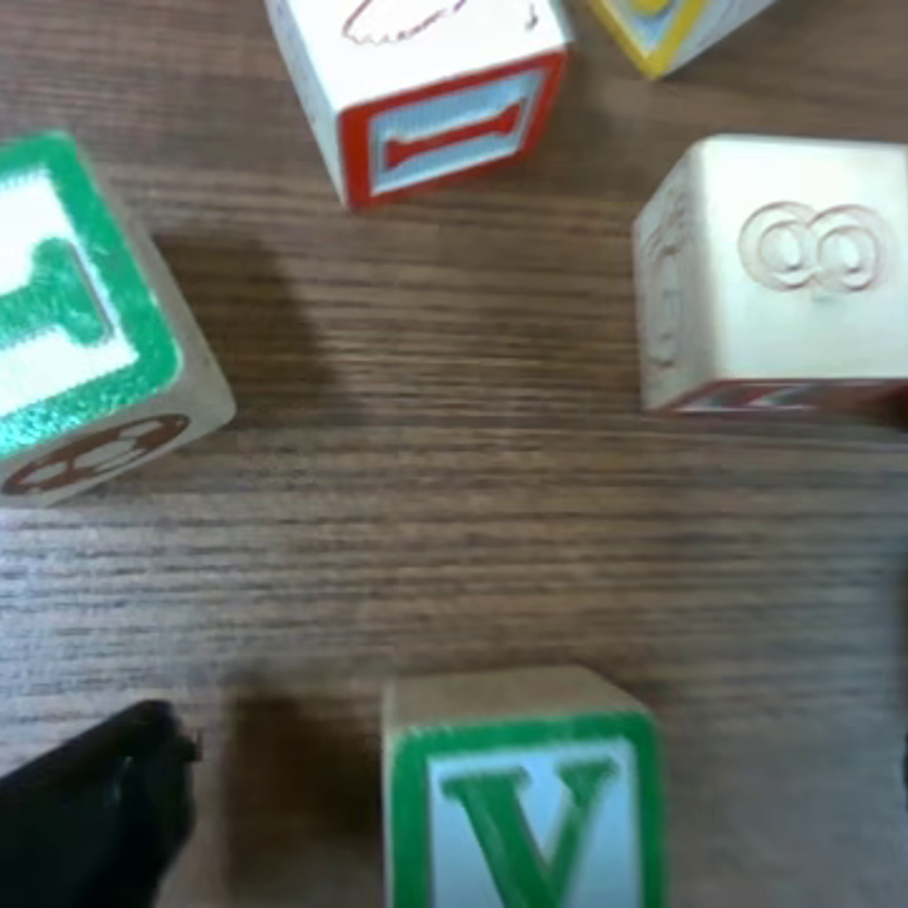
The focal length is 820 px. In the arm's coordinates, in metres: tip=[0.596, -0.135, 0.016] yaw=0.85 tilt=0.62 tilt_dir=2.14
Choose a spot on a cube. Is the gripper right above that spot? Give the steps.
Cube: pixel (523, 765)
Where the gripper would land: (553, 746)
Error right in the picture ≈ -0.005 m
Error up in the picture ≈ 0.001 m
Picture right, in the arm's axes = (cos(yaw), sin(yaw)) = (cos(0.85), sin(0.85)) = (0.660, 0.751)
Picture up, in the arm's axes = (-sin(yaw), cos(yaw)) = (-0.751, 0.660)
Move = error right × picture right + error up × picture up = -0.005 × (0.660, 0.751) + 0.001 × (-0.751, 0.660) = (-0.004, -0.003) m
Goal = tip + move = (0.596, -0.135) + (-0.004, -0.003) = (0.592, -0.138) m
Length of the move = √((-0.004)² + (-0.003)²) = 0.005 m
Lined up (within 0.02 m)? 0.005 < 0.02, so yes
